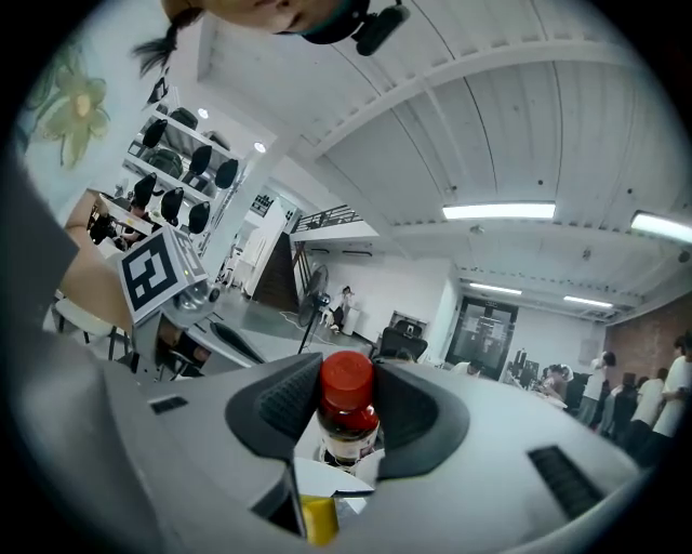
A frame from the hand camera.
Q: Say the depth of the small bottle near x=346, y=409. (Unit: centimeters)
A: 8.0 centimeters
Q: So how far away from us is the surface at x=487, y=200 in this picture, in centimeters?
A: 162.9 centimeters
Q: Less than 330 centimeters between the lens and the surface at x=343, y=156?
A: yes
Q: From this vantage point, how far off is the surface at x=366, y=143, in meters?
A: 1.656 meters
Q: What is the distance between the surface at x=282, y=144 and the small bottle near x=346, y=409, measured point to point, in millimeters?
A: 2468 millimeters
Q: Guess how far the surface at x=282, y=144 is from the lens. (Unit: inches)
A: 65.6 inches
